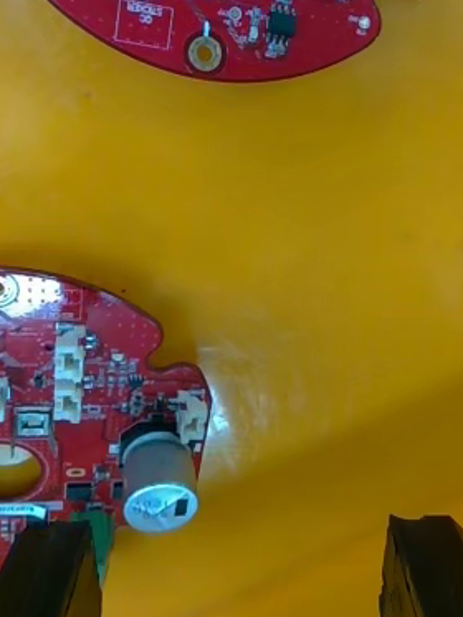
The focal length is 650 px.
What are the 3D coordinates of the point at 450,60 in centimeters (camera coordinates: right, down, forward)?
(4.9, -5.5, 13.7)

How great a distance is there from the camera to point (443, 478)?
0.191 meters

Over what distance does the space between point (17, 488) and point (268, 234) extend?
0.085 m

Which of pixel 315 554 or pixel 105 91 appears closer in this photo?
pixel 105 91

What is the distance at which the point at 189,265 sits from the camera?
147 millimetres

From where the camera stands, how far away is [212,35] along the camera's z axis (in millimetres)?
111

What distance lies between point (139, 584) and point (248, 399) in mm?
63

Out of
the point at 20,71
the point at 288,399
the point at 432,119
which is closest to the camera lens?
the point at 20,71

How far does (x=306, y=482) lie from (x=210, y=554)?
33 millimetres

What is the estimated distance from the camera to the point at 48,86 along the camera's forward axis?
124 millimetres

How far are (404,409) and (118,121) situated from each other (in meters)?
0.107

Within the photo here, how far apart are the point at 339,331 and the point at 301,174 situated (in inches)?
1.67

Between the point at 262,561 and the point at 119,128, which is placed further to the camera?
the point at 262,561

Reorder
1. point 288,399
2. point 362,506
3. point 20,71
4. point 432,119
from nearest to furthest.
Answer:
1. point 20,71
2. point 432,119
3. point 288,399
4. point 362,506

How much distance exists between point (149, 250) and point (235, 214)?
0.068 ft

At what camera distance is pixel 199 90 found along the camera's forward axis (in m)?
0.130

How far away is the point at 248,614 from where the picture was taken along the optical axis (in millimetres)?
192

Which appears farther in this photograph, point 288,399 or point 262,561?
point 262,561

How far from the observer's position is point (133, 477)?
0.146 metres

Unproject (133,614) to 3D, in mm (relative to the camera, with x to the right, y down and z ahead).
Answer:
(-27, 84, 190)

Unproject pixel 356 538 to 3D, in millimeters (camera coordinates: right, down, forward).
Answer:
(36, 65, 194)

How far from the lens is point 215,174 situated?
138mm

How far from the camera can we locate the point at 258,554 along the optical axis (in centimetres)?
18.9
